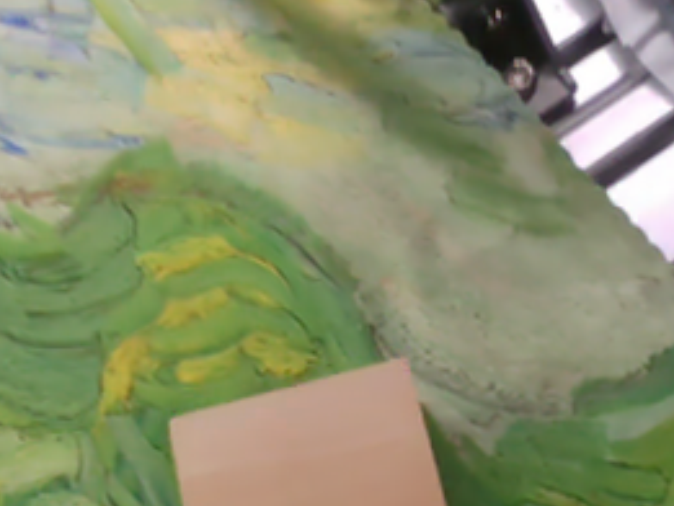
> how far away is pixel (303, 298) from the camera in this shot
13.8 inches.
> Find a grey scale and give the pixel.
There isn't a grey scale in this view.
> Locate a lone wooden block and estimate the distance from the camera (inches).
(316, 494), 11.1 inches
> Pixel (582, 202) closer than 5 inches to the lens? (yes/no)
No.
